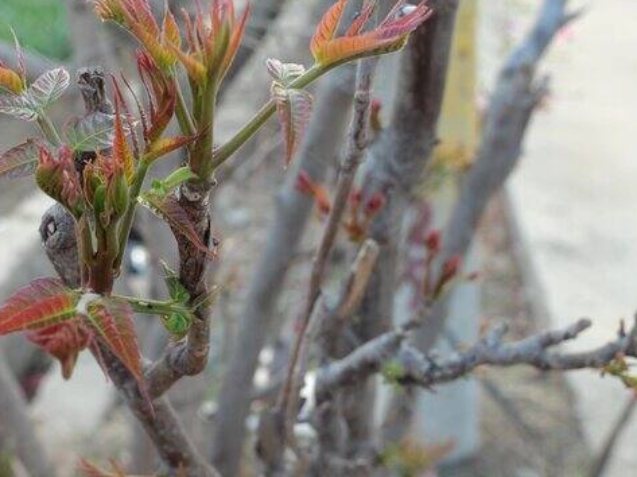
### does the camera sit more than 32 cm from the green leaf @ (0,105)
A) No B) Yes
B

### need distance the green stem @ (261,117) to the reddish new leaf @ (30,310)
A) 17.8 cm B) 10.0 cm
B

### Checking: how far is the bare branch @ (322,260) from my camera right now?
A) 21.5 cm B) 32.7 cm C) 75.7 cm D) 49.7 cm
C

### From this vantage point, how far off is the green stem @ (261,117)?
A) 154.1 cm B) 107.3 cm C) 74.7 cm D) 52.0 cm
D

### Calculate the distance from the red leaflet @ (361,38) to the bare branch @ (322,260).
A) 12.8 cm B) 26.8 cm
B

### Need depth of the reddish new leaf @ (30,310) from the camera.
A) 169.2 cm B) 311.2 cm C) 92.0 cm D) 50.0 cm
D

